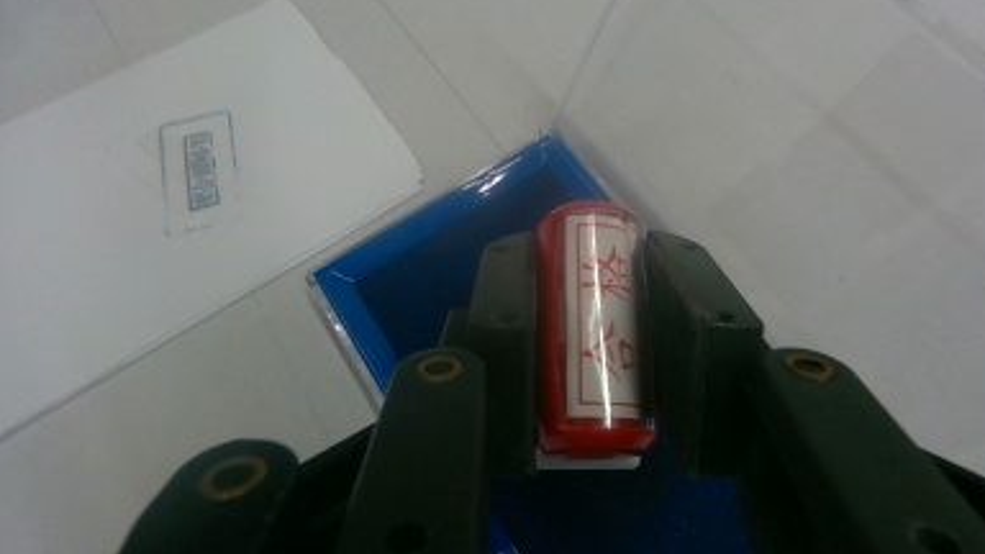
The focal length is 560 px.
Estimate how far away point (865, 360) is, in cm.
16.3
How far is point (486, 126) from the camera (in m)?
0.193
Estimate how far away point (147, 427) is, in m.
0.151
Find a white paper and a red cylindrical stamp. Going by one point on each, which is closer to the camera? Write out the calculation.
White paper: at (109, 283), depth ≈ 16.6 cm
Red cylindrical stamp: at (596, 419), depth ≈ 8.2 cm
Compare the depths: 8.2 < 16.6
Closer to the camera: red cylindrical stamp
